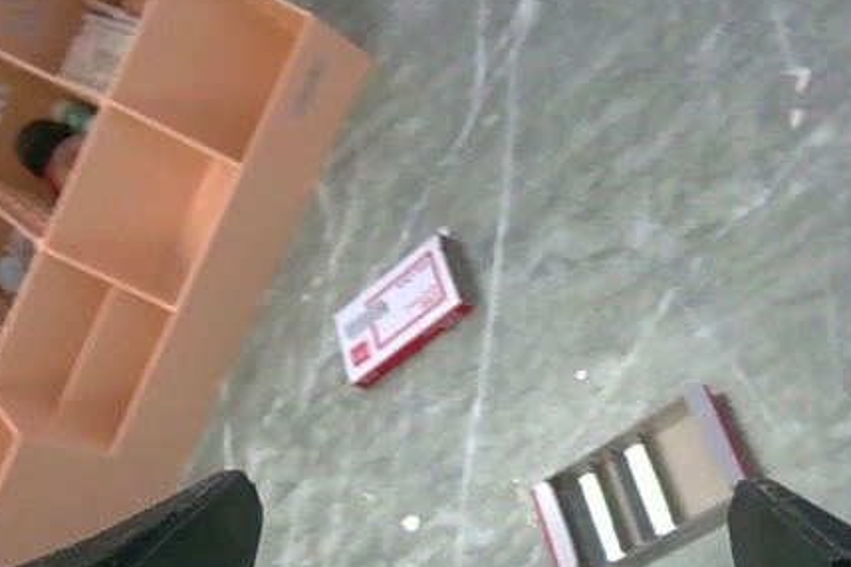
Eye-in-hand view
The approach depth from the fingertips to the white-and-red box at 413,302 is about 7.5 in.
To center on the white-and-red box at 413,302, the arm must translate left.
